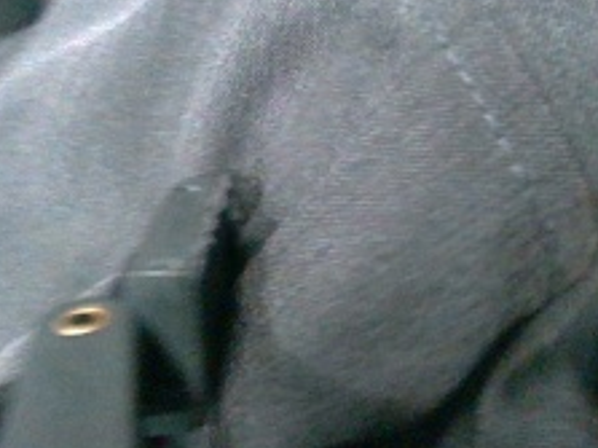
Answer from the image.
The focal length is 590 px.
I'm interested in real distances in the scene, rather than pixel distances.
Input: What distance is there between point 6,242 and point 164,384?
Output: 91 mm
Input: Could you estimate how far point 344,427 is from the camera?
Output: 76 mm
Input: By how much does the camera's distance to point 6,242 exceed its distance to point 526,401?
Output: 73 mm
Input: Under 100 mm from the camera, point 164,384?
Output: yes
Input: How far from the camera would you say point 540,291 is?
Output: 71 mm
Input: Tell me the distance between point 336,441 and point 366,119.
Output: 42 mm
